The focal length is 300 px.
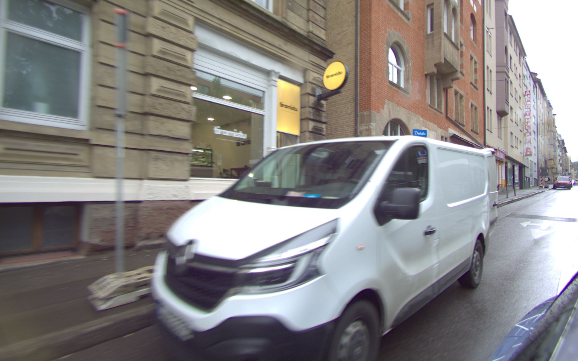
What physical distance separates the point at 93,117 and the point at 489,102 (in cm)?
2919

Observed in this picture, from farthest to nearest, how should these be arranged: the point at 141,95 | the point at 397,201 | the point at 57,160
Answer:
the point at 141,95
the point at 57,160
the point at 397,201

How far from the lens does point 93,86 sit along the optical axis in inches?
194

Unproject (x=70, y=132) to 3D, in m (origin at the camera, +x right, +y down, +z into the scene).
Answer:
(-3.31, -0.67, 4.61)

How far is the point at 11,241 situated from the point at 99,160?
1.62m

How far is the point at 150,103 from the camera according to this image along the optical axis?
211 inches

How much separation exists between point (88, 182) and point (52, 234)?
96 centimetres

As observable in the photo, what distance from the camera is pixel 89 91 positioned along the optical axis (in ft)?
16.4

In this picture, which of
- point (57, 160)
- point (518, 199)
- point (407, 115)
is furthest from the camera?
point (518, 199)

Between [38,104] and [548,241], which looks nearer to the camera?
[38,104]

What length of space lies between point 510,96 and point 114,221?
35990mm

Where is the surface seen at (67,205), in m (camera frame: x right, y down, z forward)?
(-3.58, 0.45, 4.92)

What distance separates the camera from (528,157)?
40580 mm

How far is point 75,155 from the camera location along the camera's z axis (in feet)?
15.4

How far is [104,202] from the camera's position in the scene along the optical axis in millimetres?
4919

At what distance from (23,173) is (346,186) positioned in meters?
4.59

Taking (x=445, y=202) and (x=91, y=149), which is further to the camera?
(x=91, y=149)

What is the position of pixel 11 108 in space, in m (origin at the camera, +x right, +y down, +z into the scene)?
(-4.04, -0.97, 4.41)

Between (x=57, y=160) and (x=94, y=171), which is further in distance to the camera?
(x=94, y=171)

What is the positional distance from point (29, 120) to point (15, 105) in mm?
255

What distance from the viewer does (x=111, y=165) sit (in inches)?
198

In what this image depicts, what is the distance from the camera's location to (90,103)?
4942mm

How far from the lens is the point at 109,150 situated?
4992mm
